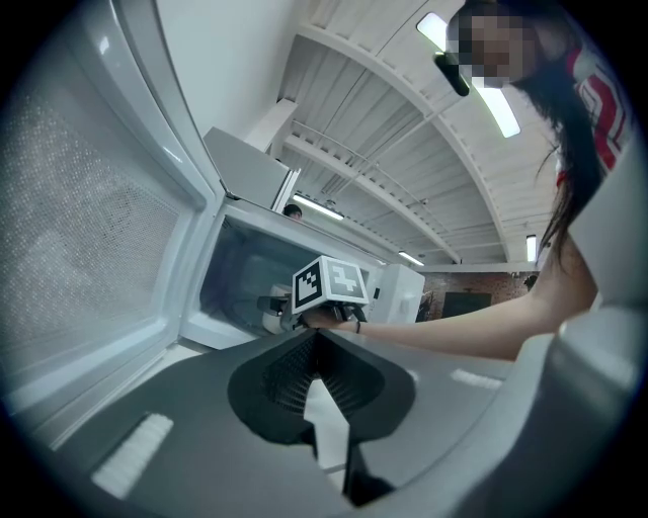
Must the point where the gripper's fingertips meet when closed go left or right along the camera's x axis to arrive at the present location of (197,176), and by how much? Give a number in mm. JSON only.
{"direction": "left", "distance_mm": 126}

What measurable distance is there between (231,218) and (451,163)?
2.553 m

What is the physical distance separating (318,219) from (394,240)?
92.35 inches

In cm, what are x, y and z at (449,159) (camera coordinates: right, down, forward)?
(167.3, -127.1, 144.0)

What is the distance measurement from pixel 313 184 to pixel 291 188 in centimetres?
262.8

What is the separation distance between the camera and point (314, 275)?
0.649 ft

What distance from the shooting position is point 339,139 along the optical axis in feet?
6.052

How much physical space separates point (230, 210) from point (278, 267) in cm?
28.9

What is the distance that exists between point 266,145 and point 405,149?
171.9 centimetres

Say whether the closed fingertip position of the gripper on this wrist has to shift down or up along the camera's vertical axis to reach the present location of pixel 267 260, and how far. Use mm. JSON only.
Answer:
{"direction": "up", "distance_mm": 40}

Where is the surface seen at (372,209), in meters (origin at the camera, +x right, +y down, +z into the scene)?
(1.169, -1.065, 3.310)

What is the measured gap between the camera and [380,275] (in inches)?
11.49

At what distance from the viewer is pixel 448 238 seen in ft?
10.032

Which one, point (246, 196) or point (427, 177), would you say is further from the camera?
point (427, 177)

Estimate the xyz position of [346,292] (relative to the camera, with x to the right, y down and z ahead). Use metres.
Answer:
(0.032, 0.046, 0.186)

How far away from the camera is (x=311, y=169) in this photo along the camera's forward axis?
2.655 m

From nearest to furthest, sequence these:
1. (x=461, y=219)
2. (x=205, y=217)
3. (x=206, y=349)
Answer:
(x=205, y=217)
(x=206, y=349)
(x=461, y=219)

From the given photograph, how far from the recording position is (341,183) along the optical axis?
277.6cm

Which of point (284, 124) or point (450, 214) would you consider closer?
point (284, 124)

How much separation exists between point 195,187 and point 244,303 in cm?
33.7

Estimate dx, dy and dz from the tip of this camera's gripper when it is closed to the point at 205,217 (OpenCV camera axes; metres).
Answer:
(-0.149, -0.102, 0.047)

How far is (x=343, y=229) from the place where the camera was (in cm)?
433.9

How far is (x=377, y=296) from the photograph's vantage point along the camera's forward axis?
0.937 feet

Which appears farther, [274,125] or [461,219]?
[461,219]

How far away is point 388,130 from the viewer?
1464 millimetres

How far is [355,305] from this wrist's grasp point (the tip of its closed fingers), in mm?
94

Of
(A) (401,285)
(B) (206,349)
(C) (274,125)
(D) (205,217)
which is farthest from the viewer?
(C) (274,125)
